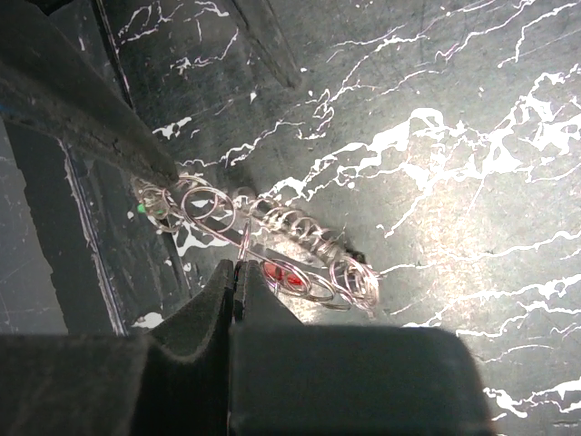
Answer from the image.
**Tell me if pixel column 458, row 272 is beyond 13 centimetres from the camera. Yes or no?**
yes

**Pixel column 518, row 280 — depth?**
26.9 centimetres or so.

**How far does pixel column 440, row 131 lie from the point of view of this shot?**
About 27.2 centimetres from the camera.

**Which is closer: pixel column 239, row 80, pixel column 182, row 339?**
pixel column 182, row 339

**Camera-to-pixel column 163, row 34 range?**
It's 30.4 centimetres away.

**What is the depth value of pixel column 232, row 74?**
The camera is 29.6 centimetres from pixel column 232, row 74.

